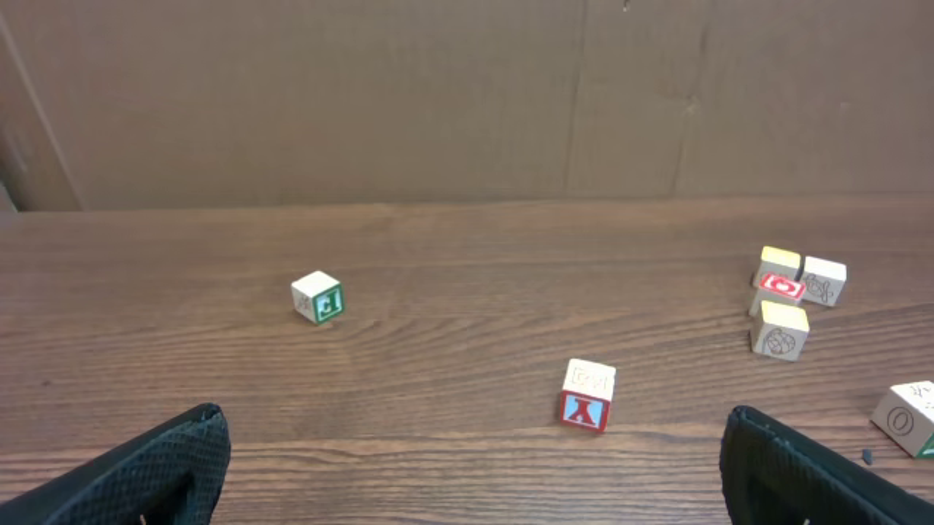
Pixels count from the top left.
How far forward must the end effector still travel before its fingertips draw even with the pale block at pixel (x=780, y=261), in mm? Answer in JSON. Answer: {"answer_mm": 311}
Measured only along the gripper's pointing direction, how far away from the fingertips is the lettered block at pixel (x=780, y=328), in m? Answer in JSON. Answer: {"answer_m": 0.219}
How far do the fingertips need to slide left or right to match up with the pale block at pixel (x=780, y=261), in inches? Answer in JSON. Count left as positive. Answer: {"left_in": -11.0}
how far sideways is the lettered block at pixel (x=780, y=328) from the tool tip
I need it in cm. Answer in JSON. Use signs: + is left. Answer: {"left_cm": -22.9}
